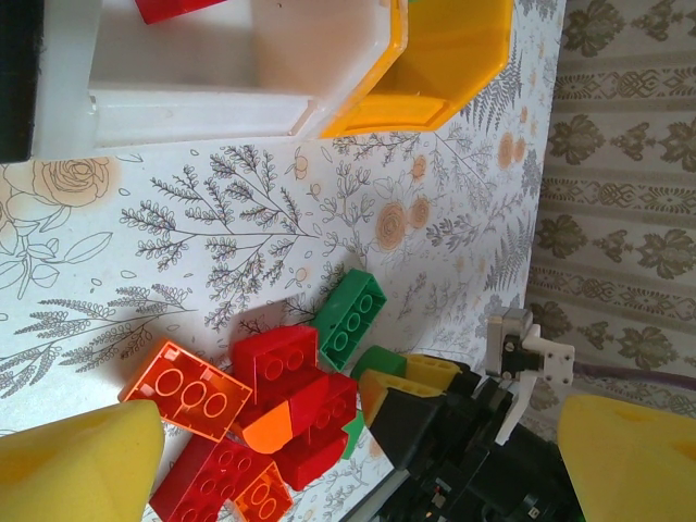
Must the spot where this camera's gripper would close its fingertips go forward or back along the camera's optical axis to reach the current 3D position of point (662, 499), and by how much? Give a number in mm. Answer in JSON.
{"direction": "back", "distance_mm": 30}

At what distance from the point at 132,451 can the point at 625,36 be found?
670 mm

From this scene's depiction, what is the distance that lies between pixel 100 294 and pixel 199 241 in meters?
0.051

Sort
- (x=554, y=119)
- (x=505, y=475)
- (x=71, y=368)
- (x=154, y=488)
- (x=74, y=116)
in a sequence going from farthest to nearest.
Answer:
(x=554, y=119) > (x=505, y=475) > (x=154, y=488) > (x=71, y=368) > (x=74, y=116)

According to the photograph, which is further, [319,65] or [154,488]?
[154,488]

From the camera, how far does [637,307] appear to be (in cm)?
58.5

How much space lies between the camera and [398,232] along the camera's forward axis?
1.133 feet

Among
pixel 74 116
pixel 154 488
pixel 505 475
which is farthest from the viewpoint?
pixel 505 475

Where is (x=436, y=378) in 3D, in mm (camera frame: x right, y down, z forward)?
(65, 90, 326)

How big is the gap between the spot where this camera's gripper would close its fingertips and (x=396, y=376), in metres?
0.247

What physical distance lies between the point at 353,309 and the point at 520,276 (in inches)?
15.18

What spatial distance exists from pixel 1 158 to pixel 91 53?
46 millimetres

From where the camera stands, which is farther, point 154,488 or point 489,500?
point 489,500

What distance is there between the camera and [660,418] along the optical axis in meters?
0.076

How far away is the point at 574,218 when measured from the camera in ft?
2.020

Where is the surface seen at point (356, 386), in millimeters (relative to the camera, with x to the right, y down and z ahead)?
(3, 89, 301)

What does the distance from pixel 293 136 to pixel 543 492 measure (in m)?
0.253

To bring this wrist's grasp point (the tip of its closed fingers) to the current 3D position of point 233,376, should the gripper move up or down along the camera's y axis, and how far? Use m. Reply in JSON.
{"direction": "down", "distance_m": 0.032}

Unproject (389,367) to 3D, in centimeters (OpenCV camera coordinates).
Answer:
(3.0, 8.3, 33.3)

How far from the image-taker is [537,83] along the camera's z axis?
0.501 meters

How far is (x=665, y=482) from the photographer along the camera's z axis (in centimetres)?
6.3

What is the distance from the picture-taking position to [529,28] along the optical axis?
17.83 inches

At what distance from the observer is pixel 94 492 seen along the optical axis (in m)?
0.071

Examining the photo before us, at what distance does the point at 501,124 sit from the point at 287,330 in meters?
0.335

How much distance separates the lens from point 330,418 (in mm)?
294

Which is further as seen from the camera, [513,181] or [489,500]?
[513,181]

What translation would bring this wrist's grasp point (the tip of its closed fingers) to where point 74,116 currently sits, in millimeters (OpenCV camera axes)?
(-83, -77, 28)
